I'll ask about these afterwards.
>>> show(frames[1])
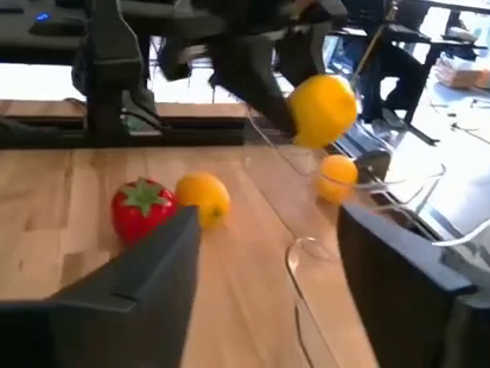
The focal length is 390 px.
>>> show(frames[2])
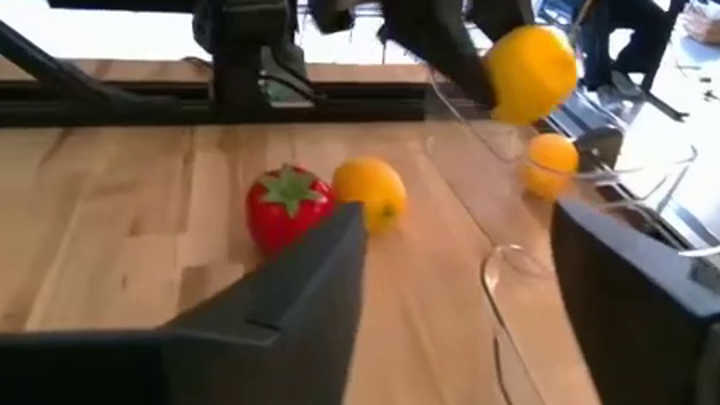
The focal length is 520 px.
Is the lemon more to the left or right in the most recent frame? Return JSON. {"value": "right"}
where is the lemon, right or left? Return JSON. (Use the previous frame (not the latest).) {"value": "right"}
